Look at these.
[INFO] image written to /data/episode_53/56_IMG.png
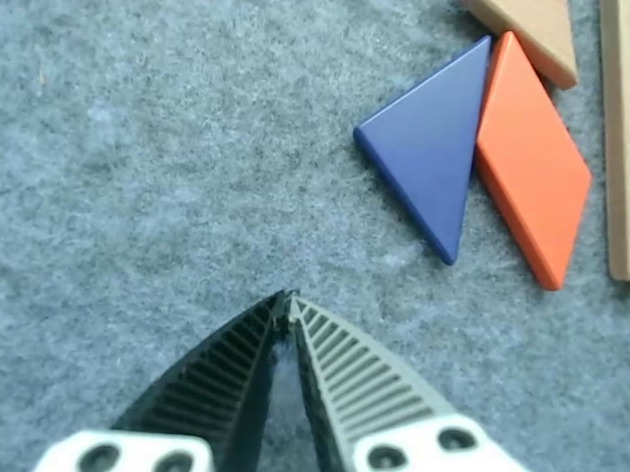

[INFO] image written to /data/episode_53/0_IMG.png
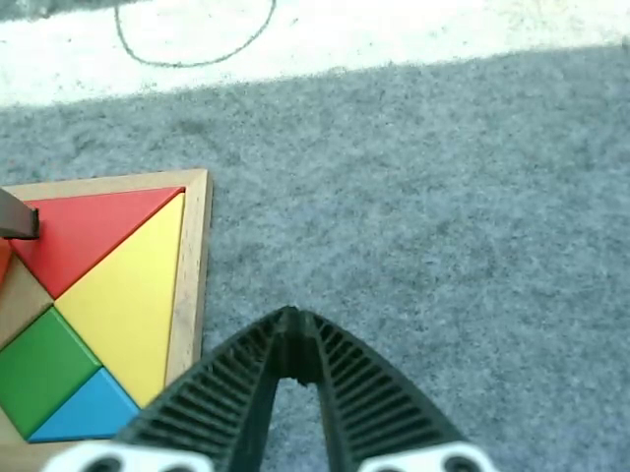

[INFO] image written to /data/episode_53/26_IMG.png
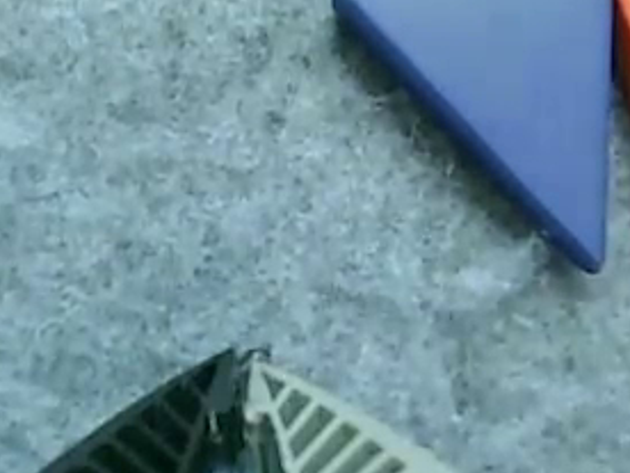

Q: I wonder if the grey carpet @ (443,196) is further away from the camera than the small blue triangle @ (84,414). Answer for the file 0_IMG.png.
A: yes
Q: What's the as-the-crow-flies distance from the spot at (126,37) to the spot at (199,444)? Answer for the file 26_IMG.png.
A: It comes to 53 millimetres.
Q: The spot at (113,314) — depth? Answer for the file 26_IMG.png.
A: The camera is 131 millimetres from the spot at (113,314).
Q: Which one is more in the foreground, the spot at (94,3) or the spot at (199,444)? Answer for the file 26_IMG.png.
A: The spot at (199,444), I think.
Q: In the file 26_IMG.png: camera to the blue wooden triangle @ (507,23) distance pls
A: I'd say 125 millimetres.
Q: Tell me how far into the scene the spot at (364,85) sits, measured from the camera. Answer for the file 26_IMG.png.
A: About 133 millimetres from the camera.
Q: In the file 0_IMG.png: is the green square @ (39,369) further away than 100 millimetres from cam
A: yes
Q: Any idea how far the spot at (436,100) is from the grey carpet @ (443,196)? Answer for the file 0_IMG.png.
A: Just about 55 millimetres.
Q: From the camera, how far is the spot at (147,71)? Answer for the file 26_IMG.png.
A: 132 millimetres from the camera.
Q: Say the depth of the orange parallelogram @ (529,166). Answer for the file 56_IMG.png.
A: About 127 millimetres.
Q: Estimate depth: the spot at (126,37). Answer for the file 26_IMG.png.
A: The spot at (126,37) sits about 131 millimetres away.
